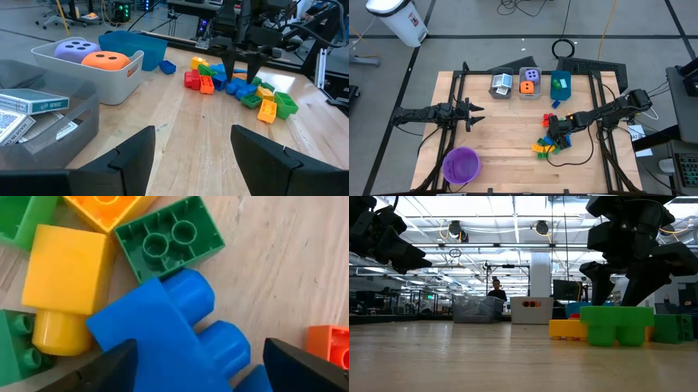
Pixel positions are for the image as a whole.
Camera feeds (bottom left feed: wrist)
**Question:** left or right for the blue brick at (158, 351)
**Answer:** Hmm, left.

